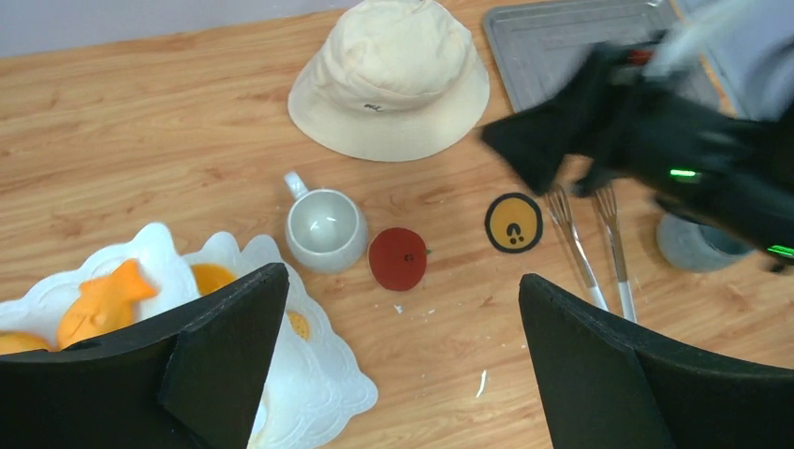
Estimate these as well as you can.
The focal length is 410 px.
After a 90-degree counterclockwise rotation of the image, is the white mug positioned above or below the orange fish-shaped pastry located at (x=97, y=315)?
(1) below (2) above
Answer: 2
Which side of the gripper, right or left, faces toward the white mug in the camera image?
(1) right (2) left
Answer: 2
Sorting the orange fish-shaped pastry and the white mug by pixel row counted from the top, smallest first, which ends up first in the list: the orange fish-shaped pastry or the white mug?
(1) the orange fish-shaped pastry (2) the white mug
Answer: 2
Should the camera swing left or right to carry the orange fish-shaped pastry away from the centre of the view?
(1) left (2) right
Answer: 2
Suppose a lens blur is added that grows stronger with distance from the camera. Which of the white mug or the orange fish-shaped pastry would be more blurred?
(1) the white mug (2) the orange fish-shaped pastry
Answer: 1
